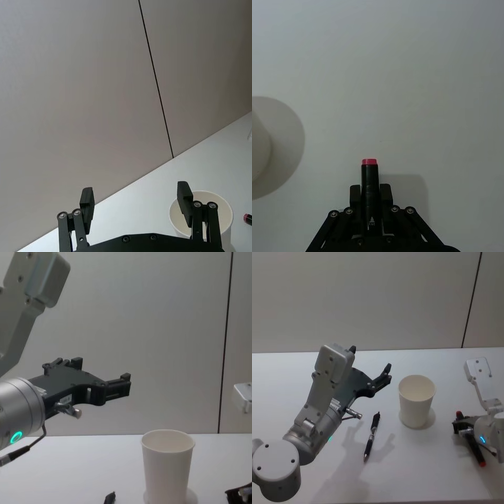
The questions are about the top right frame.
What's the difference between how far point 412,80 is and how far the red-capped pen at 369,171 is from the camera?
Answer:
~3.3 inches
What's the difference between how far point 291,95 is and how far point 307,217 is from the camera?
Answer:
~1.4 inches
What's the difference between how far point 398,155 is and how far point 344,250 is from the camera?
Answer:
~4.1 inches
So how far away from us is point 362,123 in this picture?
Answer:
~8.6 inches
